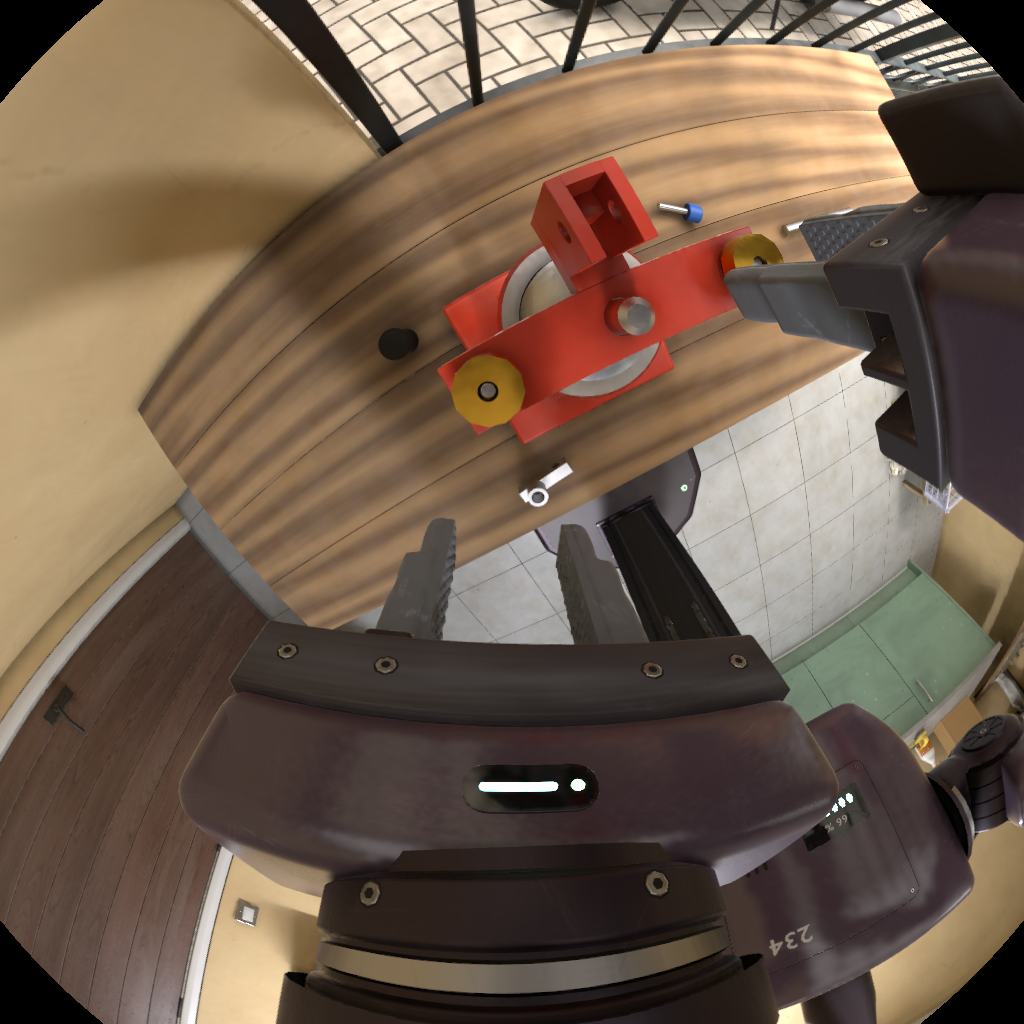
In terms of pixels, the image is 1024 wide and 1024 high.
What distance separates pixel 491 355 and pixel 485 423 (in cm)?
2.8

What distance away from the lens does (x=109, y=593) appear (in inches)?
34.03

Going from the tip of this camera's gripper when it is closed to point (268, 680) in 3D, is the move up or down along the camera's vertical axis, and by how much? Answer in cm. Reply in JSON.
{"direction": "down", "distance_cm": 1.8}

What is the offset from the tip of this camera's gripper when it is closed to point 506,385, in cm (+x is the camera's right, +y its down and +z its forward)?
(0.0, -6.3, -1.1)

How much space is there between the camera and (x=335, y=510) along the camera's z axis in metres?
0.479

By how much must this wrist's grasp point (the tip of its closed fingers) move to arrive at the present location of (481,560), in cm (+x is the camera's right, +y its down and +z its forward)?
(-11.1, 16.8, 129.5)

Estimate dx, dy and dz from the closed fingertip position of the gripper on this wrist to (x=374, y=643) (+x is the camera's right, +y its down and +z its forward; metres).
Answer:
(-0.025, 0.013, -0.092)

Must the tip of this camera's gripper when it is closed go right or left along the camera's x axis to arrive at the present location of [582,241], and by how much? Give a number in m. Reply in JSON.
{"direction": "right", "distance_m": 0.025}

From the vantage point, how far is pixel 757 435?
1.244m

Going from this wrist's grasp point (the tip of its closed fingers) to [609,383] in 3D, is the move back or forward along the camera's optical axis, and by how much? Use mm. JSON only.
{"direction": "forward", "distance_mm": 88}

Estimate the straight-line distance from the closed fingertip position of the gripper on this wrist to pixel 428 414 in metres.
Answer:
0.304

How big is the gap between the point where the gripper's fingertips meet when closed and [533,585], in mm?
1387

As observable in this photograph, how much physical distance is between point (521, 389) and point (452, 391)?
2.8 centimetres

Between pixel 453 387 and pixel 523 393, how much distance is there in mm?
28

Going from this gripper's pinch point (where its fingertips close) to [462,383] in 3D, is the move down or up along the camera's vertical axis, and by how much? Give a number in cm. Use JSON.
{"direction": "up", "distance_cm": 6.4}

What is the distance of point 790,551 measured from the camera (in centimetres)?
149.7

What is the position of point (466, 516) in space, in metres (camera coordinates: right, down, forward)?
(-0.056, 0.006, 0.487)

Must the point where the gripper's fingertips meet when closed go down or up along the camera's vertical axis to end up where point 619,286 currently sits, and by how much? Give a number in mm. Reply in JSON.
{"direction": "up", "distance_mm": 112}

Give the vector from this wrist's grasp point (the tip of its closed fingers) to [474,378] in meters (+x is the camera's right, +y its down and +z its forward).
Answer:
(-0.013, -0.066, -0.013)

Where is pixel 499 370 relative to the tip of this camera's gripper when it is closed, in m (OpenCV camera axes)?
(-0.003, -0.069, -0.014)
